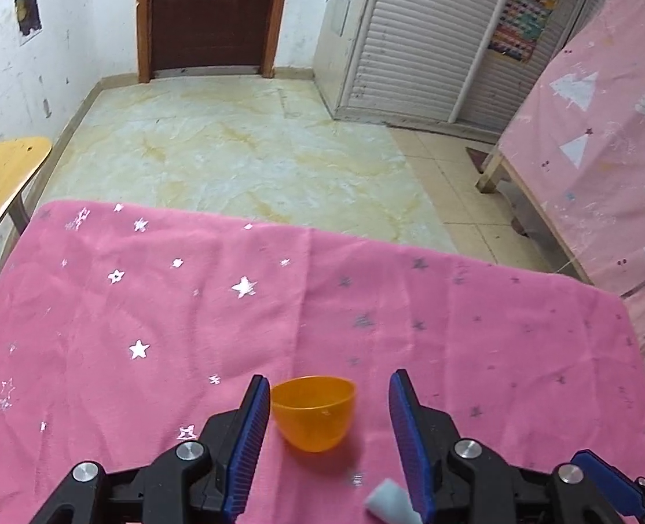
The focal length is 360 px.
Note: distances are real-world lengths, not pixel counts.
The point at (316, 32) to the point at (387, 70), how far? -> 685 millimetres
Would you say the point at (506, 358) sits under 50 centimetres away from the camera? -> Yes
